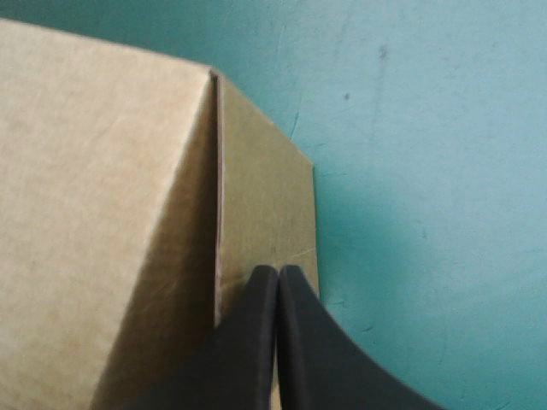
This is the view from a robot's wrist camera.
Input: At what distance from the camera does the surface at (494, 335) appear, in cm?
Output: 26.5 centimetres
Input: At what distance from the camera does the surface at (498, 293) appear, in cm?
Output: 26.6 centimetres
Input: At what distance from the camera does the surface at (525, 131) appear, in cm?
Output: 26.6 centimetres
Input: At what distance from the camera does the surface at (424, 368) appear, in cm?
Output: 27.3 centimetres
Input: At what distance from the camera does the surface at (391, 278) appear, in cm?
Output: 27.9 centimetres
